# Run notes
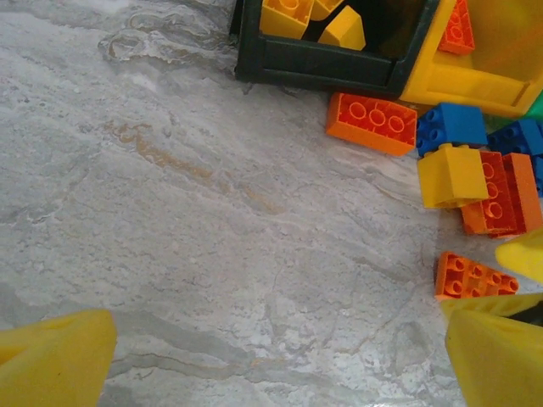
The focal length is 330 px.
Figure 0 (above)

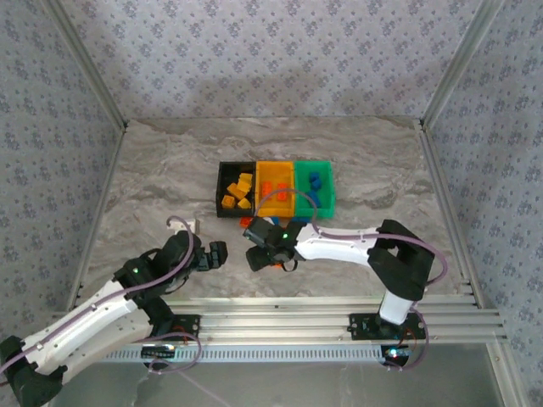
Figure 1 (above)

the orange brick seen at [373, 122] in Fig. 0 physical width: 36 mm
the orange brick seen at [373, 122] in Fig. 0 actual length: 68 mm
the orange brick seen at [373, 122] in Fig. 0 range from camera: 238 mm
